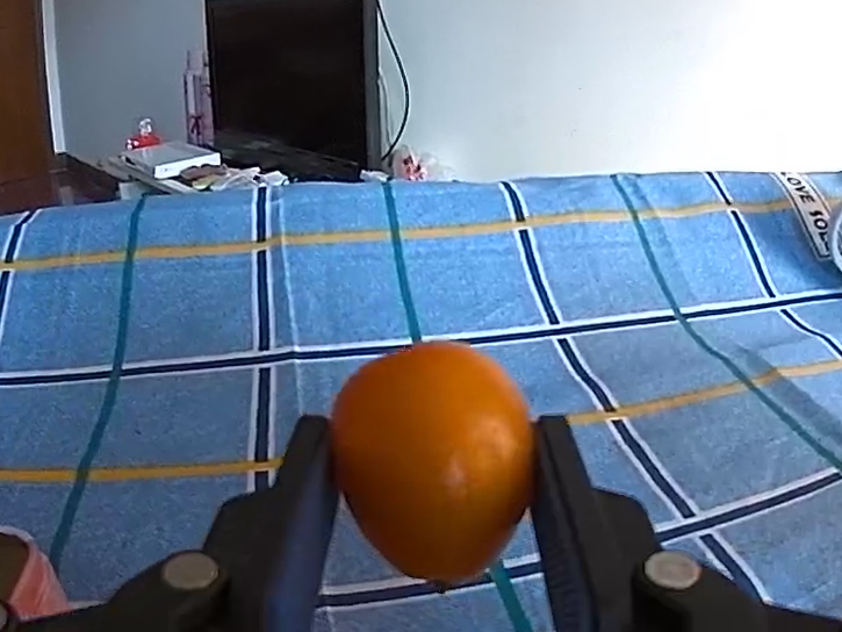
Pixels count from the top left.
farther from lens, the blue checked cloth or the orange at (429, 429) = blue checked cloth
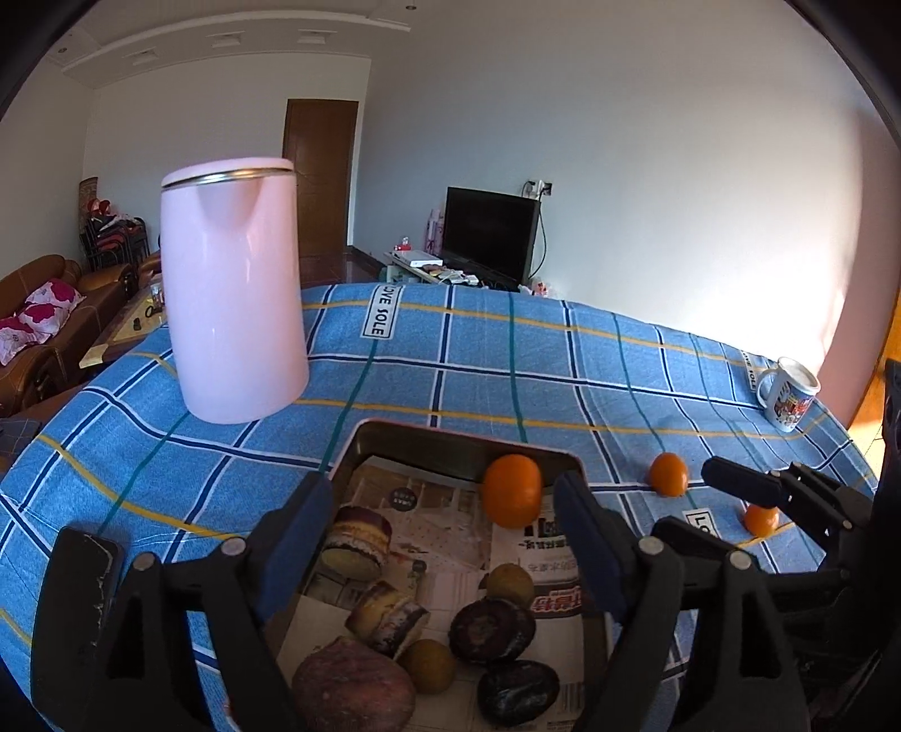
farther from lens, the blue checked cloth or the orange at (511, 483) = blue checked cloth
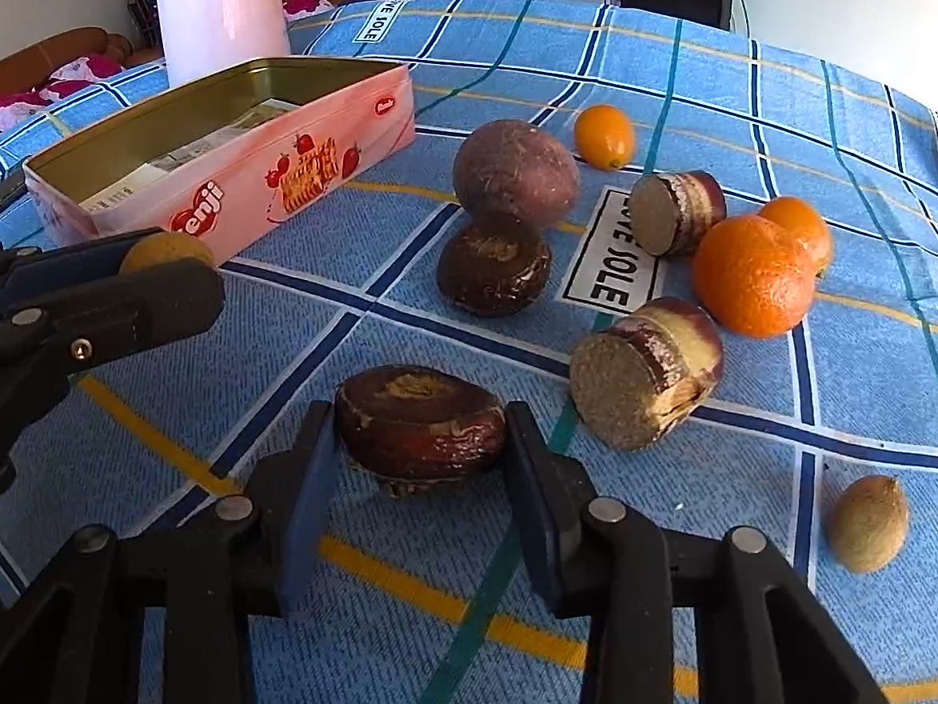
farther from lens, the small yellow fruit at (158, 247) or the box = box
